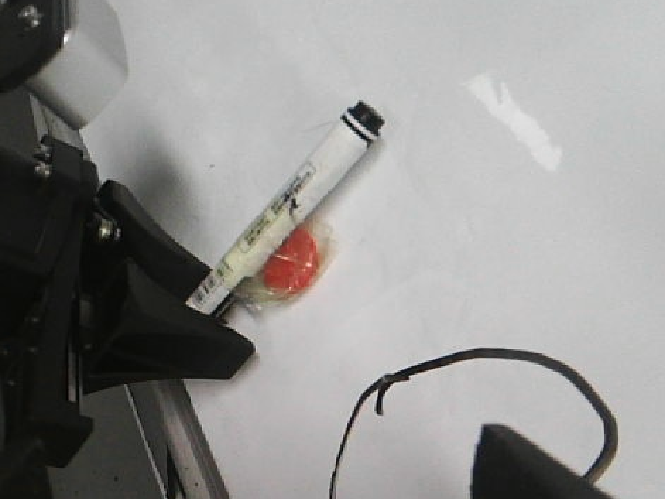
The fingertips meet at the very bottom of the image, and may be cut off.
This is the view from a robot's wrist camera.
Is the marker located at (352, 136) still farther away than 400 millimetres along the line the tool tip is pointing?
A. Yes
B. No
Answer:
B
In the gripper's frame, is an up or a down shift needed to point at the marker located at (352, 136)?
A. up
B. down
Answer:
A
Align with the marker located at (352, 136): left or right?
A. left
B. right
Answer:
B
